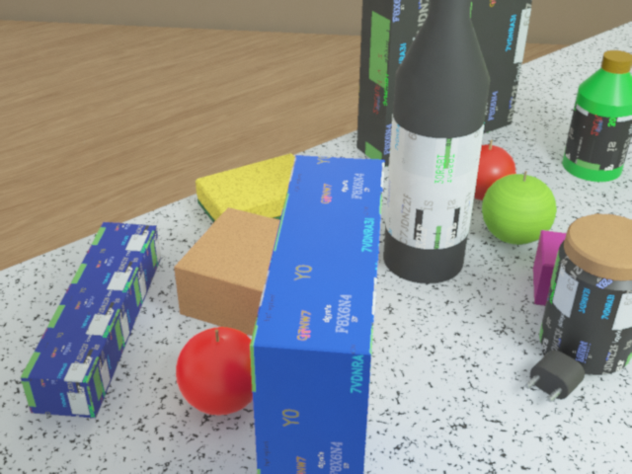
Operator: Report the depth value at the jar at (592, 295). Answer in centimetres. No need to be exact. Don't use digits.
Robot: Sixty centimetres.
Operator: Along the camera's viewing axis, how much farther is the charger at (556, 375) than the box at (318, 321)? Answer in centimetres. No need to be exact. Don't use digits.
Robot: Twenty-six centimetres.
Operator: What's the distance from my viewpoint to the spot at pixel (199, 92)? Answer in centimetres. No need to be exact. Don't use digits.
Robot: Two hundred eighty-three centimetres.
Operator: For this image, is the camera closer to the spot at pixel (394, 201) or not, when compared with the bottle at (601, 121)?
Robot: Yes.
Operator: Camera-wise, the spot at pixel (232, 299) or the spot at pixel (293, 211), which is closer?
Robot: The spot at pixel (293, 211).
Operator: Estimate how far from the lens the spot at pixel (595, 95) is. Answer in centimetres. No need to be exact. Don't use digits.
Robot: Eighty-three centimetres.
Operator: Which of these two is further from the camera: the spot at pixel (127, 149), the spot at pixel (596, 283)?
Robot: The spot at pixel (127, 149).
